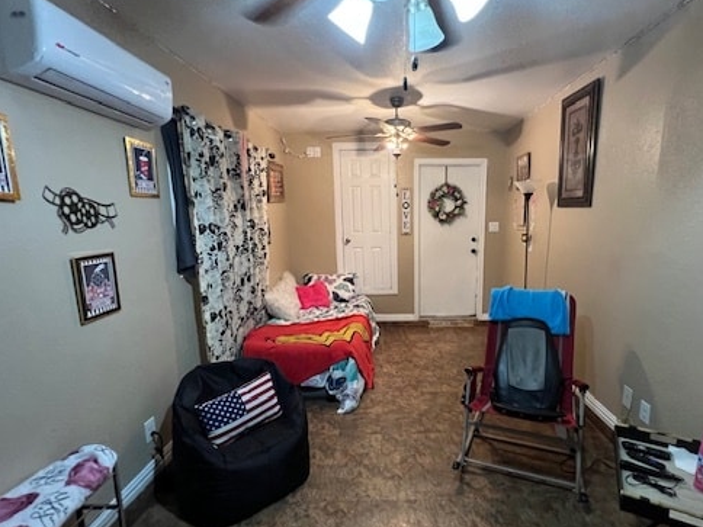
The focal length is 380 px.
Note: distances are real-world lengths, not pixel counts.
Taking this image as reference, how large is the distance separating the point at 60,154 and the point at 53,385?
2.92 feet

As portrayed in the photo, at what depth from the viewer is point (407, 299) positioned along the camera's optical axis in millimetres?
4738

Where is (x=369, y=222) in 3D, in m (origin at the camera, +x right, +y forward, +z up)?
(0.26, 4.65, 0.49)

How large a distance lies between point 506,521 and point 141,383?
1905 mm

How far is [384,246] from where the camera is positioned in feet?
15.4

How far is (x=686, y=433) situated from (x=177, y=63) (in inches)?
134

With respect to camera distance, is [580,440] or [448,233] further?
[448,233]

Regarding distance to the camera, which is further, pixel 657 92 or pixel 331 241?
pixel 331 241

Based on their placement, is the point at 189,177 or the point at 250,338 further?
the point at 250,338

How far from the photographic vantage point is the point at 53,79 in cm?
146

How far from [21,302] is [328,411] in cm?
188

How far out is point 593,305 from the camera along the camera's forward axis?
7.93ft

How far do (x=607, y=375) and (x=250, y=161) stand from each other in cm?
309

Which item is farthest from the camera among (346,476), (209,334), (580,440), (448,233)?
(448,233)

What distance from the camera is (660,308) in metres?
1.78

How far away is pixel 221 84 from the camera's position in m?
2.90

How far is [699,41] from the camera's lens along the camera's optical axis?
5.07 ft

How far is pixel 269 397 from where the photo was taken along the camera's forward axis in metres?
2.07

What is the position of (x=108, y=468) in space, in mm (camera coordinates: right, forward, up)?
(-875, 1447, -753)

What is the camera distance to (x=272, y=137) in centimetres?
416

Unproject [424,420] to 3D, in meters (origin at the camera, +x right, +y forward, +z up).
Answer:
(0.52, 2.50, -1.09)

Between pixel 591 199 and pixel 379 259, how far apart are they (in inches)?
104

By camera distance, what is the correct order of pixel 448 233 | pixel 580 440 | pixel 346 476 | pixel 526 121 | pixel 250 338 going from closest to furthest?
pixel 580 440 < pixel 346 476 < pixel 250 338 < pixel 526 121 < pixel 448 233
